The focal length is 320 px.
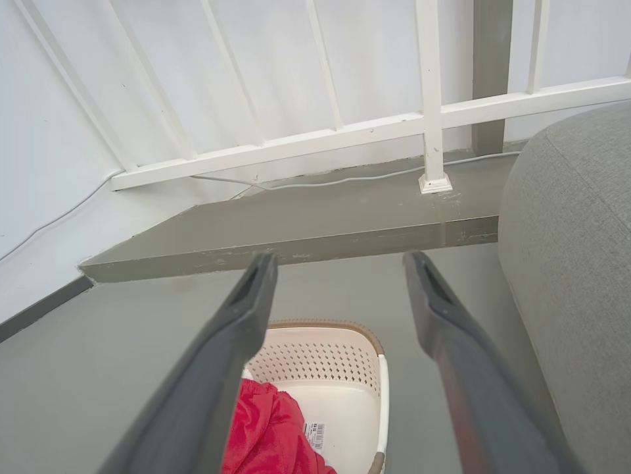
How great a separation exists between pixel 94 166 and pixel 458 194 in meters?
0.946

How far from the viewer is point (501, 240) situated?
0.495 m

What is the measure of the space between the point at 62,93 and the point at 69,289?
550 mm

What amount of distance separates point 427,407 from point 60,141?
3.317 ft

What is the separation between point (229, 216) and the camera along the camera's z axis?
95.7 cm

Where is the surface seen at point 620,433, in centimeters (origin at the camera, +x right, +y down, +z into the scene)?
(22.3, 14.4, 21.6)

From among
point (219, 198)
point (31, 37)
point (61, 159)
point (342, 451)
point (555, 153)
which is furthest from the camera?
point (219, 198)

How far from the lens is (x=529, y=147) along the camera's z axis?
409mm

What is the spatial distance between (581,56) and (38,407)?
1.380 metres

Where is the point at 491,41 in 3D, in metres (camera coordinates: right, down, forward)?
(0.416, -0.462, 0.734)

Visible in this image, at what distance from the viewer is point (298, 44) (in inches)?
32.91

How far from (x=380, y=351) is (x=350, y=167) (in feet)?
2.295

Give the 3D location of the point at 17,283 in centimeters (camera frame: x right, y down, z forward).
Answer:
(-82.4, 12.8, 89.4)

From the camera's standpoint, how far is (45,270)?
0.919 meters

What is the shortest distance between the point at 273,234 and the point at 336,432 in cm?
47.5

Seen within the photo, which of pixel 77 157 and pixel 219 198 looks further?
pixel 219 198

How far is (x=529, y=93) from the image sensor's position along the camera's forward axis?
630mm

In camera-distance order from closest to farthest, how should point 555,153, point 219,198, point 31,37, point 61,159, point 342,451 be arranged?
point 555,153 → point 342,451 → point 31,37 → point 61,159 → point 219,198

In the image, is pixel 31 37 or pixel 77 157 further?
pixel 77 157

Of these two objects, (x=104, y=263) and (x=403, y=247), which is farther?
(x=104, y=263)

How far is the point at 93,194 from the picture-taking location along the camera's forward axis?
2.965ft

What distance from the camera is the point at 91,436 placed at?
594 millimetres

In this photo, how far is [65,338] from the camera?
842 millimetres
